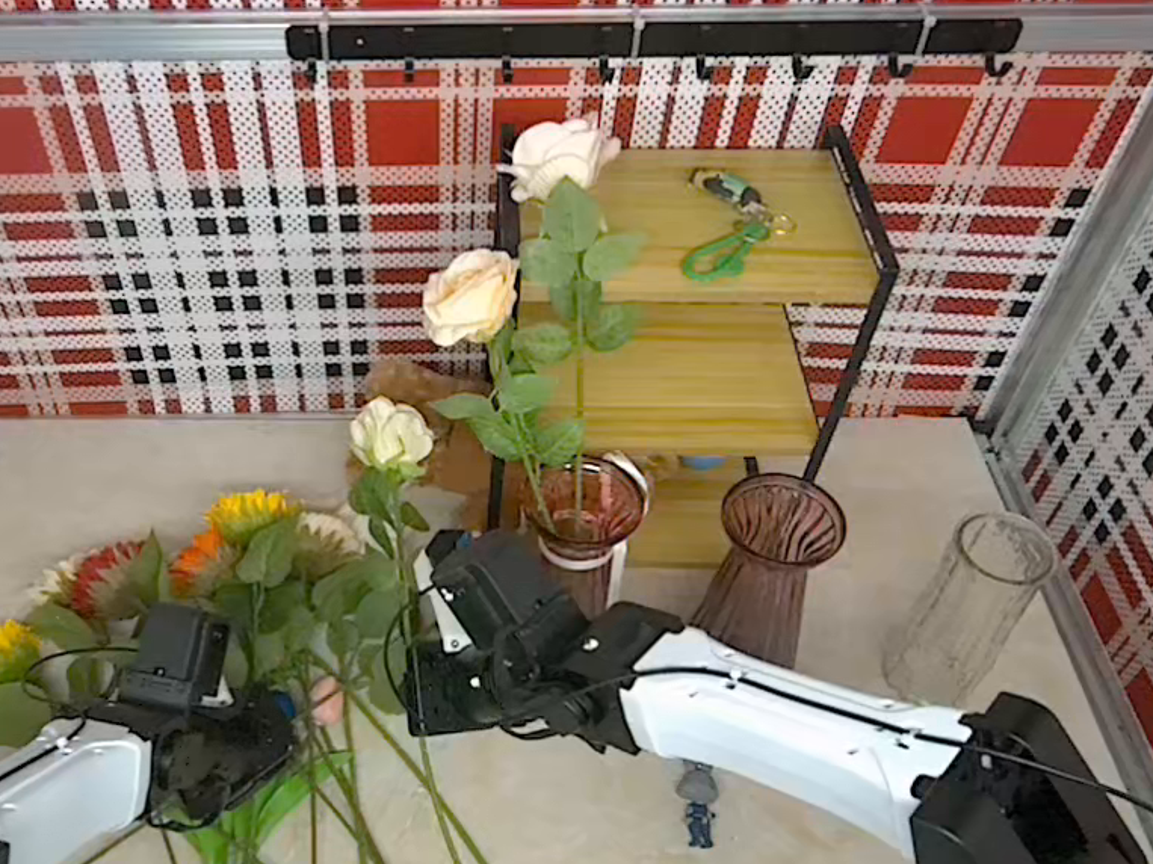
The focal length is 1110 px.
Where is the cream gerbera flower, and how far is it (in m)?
(56, 580), 1.031 m
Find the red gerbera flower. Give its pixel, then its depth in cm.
(105, 583), 98.8 cm
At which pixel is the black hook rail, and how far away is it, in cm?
(798, 43), 91.3 cm
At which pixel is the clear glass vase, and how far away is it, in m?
(992, 571), 0.867 m
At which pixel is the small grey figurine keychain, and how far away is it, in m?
(698, 786), 0.948 m
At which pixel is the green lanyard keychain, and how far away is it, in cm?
(718, 259), 87.4 cm
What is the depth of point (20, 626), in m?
1.020
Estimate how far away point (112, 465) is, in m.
1.214
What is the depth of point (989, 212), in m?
1.082
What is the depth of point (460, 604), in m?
0.707
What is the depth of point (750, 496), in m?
0.910
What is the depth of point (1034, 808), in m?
0.535
